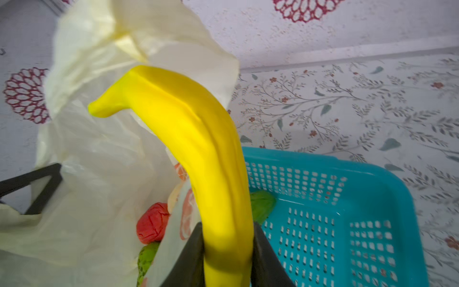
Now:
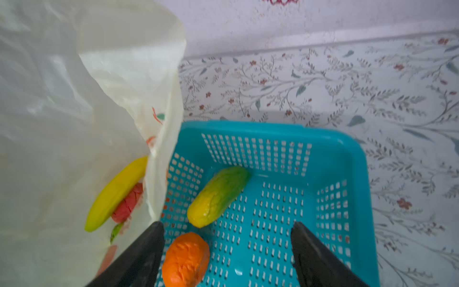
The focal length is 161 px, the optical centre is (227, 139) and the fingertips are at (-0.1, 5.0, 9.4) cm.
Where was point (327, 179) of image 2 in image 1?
[363, 213]
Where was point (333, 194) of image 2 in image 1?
[372, 232]
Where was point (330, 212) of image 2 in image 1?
[369, 251]
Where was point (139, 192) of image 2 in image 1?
[165, 213]
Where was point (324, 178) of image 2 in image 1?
[359, 211]
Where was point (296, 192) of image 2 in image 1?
[326, 221]
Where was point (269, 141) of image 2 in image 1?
[298, 171]
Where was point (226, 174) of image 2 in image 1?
[252, 200]
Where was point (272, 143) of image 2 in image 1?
[302, 173]
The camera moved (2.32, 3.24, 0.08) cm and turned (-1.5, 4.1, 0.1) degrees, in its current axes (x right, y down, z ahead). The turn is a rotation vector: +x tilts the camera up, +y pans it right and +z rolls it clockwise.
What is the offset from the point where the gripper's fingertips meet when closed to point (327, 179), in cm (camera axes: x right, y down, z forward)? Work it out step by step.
Same point in image 1: (363, 213)
Lens distortion: small, but non-square pixels can throw off triangulation
Estimated depth ≈ 21.6 cm
Right of the camera ≈ 13.4 cm
Down from the camera ≈ 5.0 cm
From the fingertips = (right, down, depth) − fingertips = (13.4, 5.0, 21.6) − (-0.1, 5.0, 9.4) = (13.5, 0.0, 12.2) cm
Between the fingers? no
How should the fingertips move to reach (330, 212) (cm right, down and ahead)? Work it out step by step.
Same point in image 1: (369, 251)
Lens distortion: small
Without the rotation = (369, 251) rotated by (1.5, -4.1, -0.1) degrees = (348, 239)
Disparity in y = 239 − 212 = 27 px
Pixels from centre = 239 − 139 = 100 px
Depth = (focal length × move down − pixels from centre × move ahead) ÷ disparity = (161 × 3.24 − 100 × 0.08) ÷ 27 = (521.64 − 8) ÷ 27 = 513.64 ÷ 27 = 19.0 cm
Right of the camera ≈ 12.2 cm
Down from the camera ≈ 8.1 cm
From the fingertips = (right, down, depth) − fingertips = (12.2, 8.1, 19.0) − (-0.1, 5.0, 9.4) = (12.3, 3.1, 9.6) cm
Between the fingers? no
